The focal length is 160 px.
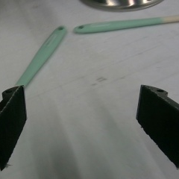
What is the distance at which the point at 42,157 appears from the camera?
0.122 meters

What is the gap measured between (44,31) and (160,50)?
0.484 feet

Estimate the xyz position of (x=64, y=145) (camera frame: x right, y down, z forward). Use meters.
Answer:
(-0.020, 0.045, 0.127)

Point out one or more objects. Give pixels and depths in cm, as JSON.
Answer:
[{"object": "mint-handled pastry brush", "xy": [127, 23], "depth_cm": 21.2}, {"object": "mint-handled spatula", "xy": [36, 62], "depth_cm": 17.8}]

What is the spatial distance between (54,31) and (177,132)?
183 mm

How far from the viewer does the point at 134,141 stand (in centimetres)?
13.1

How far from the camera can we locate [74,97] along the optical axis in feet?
0.506

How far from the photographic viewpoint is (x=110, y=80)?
166mm

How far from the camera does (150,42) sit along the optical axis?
0.199 m

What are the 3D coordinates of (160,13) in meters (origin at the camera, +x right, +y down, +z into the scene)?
(0.094, -0.102, 0.233)

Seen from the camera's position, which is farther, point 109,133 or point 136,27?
point 136,27

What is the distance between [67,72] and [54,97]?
33 millimetres

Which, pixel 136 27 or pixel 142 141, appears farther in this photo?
pixel 136 27

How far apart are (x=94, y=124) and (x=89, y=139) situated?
0.042 feet

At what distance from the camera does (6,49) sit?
199 millimetres

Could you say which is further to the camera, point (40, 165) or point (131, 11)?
point (131, 11)

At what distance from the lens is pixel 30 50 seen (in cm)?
19.6

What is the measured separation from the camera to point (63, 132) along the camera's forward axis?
0.134 metres
